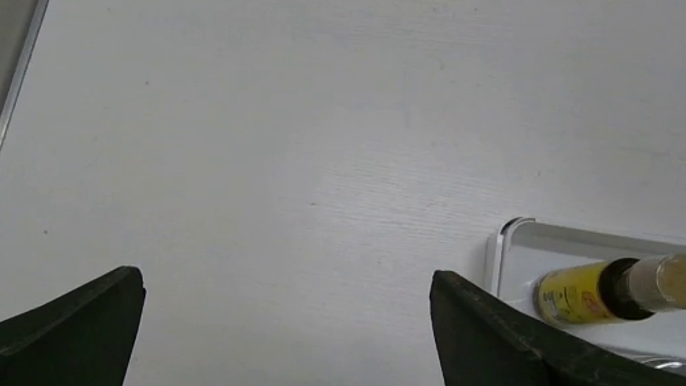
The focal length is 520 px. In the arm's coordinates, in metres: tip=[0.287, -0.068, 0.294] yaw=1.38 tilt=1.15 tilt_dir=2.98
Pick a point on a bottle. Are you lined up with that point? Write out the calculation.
Bottle: at (627, 290)
Where the gripper would land if it went straight down: (321, 335)
Error right in the picture ≈ 0.170 m
Error up in the picture ≈ 0.016 m
Picture right, in the arm's axes = (cos(yaw), sin(yaw)) = (cos(1.38), sin(1.38)) = (0.190, 0.982)
Picture up, in the arm's axes = (-sin(yaw), cos(yaw)) = (-0.982, 0.190)
Move = error right · picture right + error up · picture up = 0.170 · (0.190, 0.982) + 0.016 · (-0.982, 0.190) = (0.017, 0.170) m
Target = tip + move = (0.287, -0.068) + (0.017, 0.170) = (0.304, 0.102) m
Length of the move = √(0.017² + 0.170²) = 0.171 m
Lined up (within 0.02 m)? 0.171 ≥ 0.02, so no
